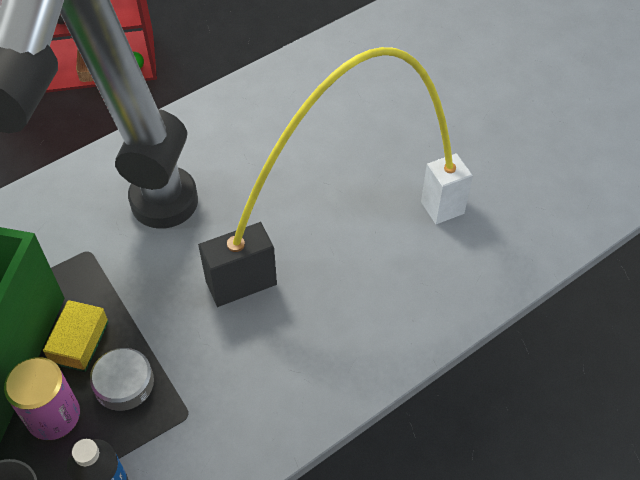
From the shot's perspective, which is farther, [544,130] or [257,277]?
[544,130]

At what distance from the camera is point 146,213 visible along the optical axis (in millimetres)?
1363

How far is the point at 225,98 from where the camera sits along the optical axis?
1.56 m

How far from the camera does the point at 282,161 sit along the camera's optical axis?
1.47m

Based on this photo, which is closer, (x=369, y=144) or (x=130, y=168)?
(x=130, y=168)

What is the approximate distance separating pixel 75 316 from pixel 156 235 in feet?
0.66

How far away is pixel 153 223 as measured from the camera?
1.37 metres

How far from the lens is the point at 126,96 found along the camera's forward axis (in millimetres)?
1184

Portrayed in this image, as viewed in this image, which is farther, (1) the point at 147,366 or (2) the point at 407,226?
(2) the point at 407,226

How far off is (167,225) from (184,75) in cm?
135.2

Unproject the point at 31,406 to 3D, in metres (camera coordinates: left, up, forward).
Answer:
(0.367, -0.212, 1.089)

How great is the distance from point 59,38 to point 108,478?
6.544ft

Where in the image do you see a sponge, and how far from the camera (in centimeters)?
[76,335], 122.6 centimeters

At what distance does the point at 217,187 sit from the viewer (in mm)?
1438

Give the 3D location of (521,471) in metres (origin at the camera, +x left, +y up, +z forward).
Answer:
(-0.448, -0.515, 1.904)

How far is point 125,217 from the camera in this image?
1401 millimetres

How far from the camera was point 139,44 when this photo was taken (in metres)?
2.70

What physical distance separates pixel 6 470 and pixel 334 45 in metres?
0.96
